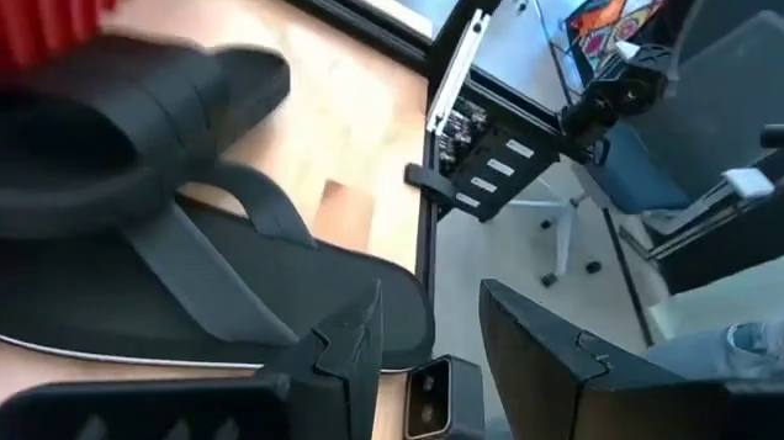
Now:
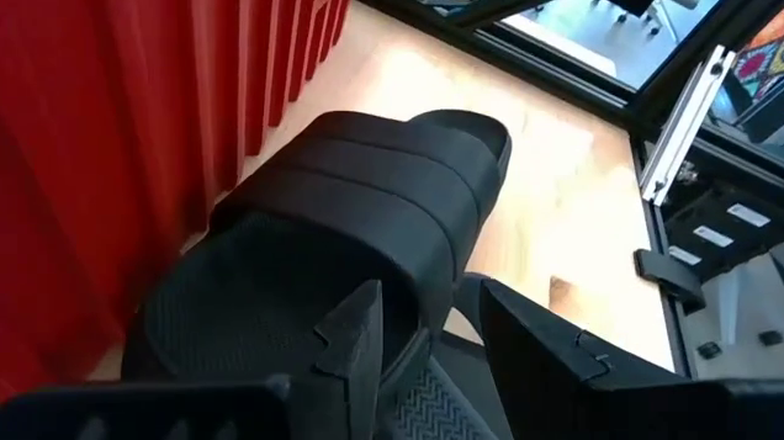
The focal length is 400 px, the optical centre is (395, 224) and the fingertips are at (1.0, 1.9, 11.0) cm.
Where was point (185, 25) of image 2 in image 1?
out of view
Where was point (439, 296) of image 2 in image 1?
[162, 151]
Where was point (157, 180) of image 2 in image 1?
out of view
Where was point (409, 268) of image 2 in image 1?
[125, 127]
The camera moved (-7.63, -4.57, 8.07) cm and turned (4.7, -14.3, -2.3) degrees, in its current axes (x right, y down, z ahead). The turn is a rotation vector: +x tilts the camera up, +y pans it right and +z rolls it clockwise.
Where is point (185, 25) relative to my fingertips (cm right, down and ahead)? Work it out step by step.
Same point in image 1: out of view, so can't triangulate
Estimated depth ≈ 12.5 cm
Right of the camera = (x - centre x) × depth / focal length = (185 - 395) × 12.5 / 400 = -6.6 cm
Down from the camera = (y - centre y) × depth / focal length = (25 - 224) × 12.5 / 400 = -6.2 cm
Offset = (right, down, depth) - fingertips = (-6.6, -6.2, 12.5) - (1.0, 1.9, 11.0) = (-7.6, -8.1, 1.5) cm
Would the fingertips close on that exact spot? no
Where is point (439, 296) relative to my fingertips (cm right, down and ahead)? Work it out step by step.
Same point in image 1: (162, 151)
Lens distortion: small
With the camera's turn undone = (162, 151) rotated by (-4.7, 14.3, 2.3) degrees = (285, 184)
Shift in x = 285 - 439 = -154 px
Pixels from centre = 285 - 395 = -110 px
Depth = (focal length × move right - pixels from centre × move ahead) / shift = (400 × (-7.63) - (-110) × 8.07) / (-154) = (-3052 - (-887.7)) / (-154) = -2164.3 / (-154) = 14.1 cm
Right of the camera = (x - centre x) × depth / focal length = (439 - 395) × 14.1 / 400 = 1.6 cm
Down from the camera = (y - centre y) × depth / focal length = (296 - 224) × 14.1 / 400 = 2.5 cm
Offset = (right, down, depth) - fingertips = (1.6, 2.5, 14.1) - (1.0, 1.9, 11.0) = (0.6, 0.6, 3.1) cm
Would the fingertips close on that exact spot? no
